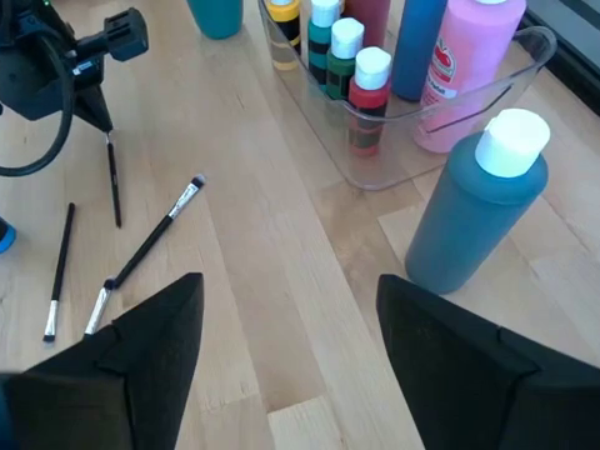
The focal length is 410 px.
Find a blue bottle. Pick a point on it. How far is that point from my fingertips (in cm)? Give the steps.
Where the fingertips would meet: pixel (296, 292), depth ≈ 10.9 cm
Blue bottle: pixel (493, 179), depth ≈ 20.7 cm
Forward = object depth − fingertip depth = 20.7 − 10.9 = 9.8 cm
Right of the fingertips ≈ 11.1 cm
Down from the fingertips ≈ -4.1 cm
Total distance = √(forward² + right² + down²) = √(9.8² + 11.1² + (-4.1)²) = 15.4 cm
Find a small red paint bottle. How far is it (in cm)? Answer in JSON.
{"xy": [368, 94], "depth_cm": 33.3}
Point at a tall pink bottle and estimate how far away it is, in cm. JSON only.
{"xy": [479, 20], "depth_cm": 27.1}
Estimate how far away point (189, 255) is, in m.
0.37
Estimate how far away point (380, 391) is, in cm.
29.2
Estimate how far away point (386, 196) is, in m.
0.37
